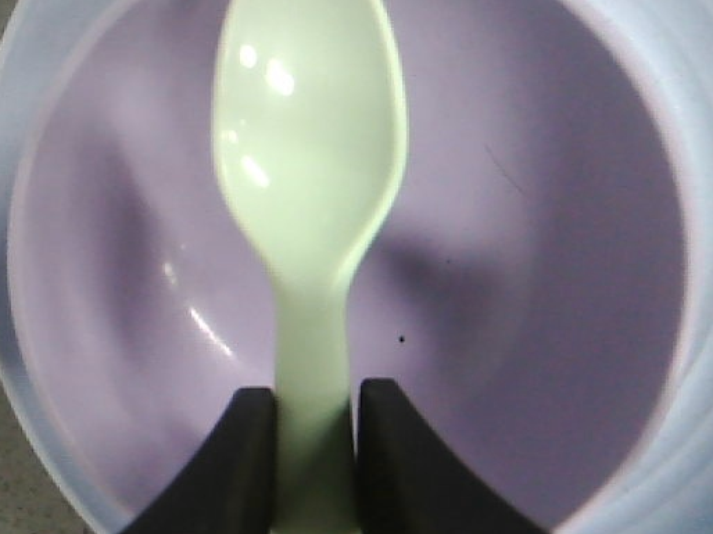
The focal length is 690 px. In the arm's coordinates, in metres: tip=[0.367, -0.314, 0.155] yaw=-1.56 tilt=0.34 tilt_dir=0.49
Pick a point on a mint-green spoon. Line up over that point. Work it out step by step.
Mint-green spoon: at (310, 113)
Going straight down, the gripper lands at: (317, 427)
Gap right in the image ≈ -0.003 m
Gap up in the image ≈ 0.055 m
Image right, in the arm's axes = (cos(yaw), sin(yaw)) = (cos(-1.56), sin(-1.56)) = (0.011, -1.000)
Image up, in the arm's axes = (-sin(yaw), cos(yaw)) = (1.000, 0.011)
Move = gap right * image right + gap up * image up = -0.003 * (0.011, -1.000) + 0.055 * (1.000, 0.011) = (0.055, 0.004) m
Target = tip + move = (0.367, -0.314) + (0.055, 0.004) = (0.422, -0.310) m
Distance to move = sqrt(0.055^2 + 0.004^2) = 0.055 m
Already lined up (within 0.02 m)? 0.055 >= 0.02, so no
